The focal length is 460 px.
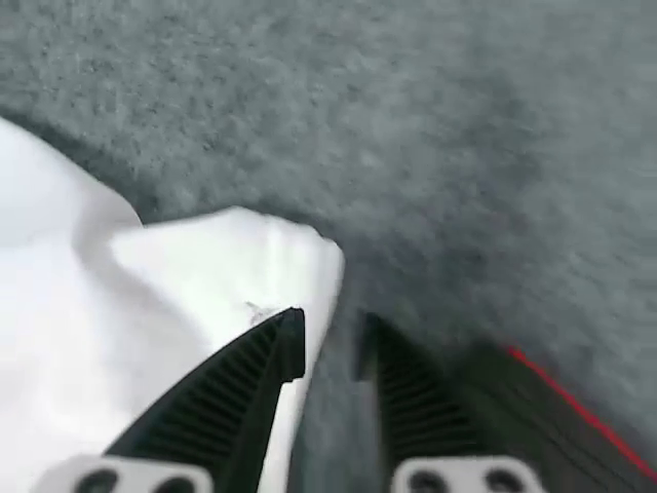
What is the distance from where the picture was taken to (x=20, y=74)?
166 mm

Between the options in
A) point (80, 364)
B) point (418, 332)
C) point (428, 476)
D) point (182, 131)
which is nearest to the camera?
point (428, 476)

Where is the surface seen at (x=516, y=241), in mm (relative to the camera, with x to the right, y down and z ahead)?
(82, -2, 213)

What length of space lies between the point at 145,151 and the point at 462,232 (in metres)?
0.135

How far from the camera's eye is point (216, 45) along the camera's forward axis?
18.3 cm

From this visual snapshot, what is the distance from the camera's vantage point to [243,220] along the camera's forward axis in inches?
6.85

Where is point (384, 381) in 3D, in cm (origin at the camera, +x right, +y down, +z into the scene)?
(1.0, 2.9, 10.0)

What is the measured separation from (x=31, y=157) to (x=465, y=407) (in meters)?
0.167

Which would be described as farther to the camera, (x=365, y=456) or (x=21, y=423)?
(x=365, y=456)

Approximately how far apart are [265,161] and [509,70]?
121 millimetres

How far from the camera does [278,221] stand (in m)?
0.182

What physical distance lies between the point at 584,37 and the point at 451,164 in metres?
0.096

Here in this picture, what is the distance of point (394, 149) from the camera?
0.200 metres

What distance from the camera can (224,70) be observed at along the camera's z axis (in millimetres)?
183

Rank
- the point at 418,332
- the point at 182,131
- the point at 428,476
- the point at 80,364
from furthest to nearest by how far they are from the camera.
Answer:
1. the point at 418,332
2. the point at 182,131
3. the point at 80,364
4. the point at 428,476

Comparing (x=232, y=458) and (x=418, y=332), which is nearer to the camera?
(x=232, y=458)

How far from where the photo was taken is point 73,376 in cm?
15.7

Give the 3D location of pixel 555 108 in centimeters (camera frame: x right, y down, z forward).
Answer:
(10.2, -6.5, 21.9)

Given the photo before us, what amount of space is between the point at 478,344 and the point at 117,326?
0.482 ft

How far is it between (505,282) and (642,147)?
0.334ft

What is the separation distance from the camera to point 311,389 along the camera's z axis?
18.9cm

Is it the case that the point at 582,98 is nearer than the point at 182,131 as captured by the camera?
No

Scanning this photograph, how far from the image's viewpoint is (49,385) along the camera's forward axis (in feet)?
0.531
